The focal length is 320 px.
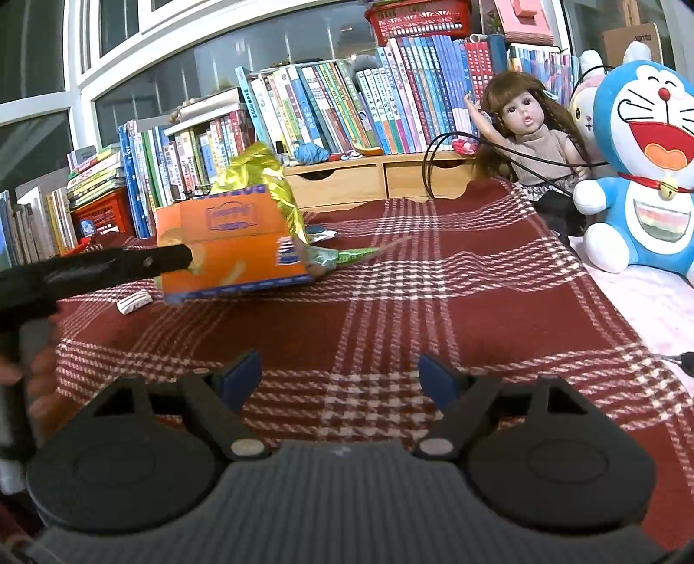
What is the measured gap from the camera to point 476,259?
0.988 ft

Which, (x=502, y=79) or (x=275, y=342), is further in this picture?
(x=502, y=79)

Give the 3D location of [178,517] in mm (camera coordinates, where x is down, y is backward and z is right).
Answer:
(37, -35, -26)

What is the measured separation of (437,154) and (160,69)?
896 mm

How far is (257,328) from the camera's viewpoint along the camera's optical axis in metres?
0.258

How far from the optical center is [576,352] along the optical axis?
0.169m

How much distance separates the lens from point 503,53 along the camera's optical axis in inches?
16.56

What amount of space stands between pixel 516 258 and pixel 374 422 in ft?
0.709

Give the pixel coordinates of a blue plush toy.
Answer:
[642, 164]

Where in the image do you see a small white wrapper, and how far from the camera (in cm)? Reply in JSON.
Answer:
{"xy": [133, 301], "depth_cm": 31.6}

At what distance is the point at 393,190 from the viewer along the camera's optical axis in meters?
0.568

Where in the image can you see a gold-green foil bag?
[269, 181]

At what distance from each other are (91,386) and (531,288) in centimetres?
39.1

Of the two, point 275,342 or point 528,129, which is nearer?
point 275,342

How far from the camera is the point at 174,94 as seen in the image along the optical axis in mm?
796

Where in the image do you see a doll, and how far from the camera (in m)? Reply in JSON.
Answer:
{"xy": [529, 129], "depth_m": 0.372}

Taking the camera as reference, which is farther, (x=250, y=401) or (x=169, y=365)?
(x=169, y=365)

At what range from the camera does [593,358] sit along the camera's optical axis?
0.524 feet

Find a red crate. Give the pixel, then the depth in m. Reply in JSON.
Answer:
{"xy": [104, 212], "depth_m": 0.641}

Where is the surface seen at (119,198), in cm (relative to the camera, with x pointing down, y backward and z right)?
(-19.2, -62.6, -54.4)

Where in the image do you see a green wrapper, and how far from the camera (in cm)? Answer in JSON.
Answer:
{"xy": [347, 255], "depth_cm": 35.5}

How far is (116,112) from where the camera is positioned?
0.827 metres

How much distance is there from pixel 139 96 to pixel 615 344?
127.0 centimetres
